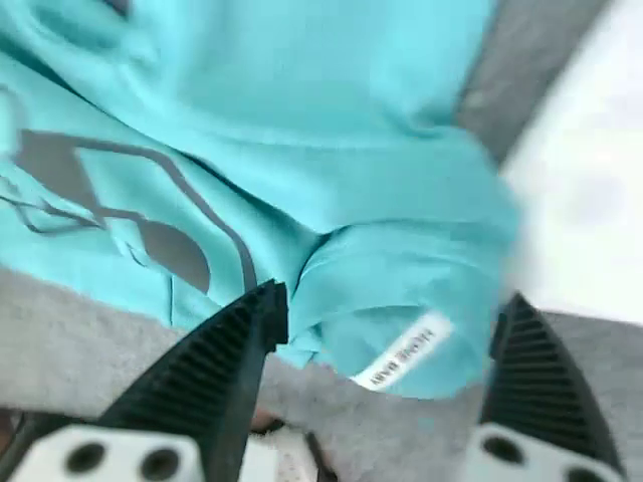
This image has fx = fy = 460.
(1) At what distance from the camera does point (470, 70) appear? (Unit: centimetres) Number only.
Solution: 14.8
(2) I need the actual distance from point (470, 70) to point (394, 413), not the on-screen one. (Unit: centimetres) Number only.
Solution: 18.2
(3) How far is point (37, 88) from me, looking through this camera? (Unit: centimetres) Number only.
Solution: 15.7
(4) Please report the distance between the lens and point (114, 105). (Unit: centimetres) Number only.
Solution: 15.7
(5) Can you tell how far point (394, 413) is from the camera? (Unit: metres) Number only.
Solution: 0.250
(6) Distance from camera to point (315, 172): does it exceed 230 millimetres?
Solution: No
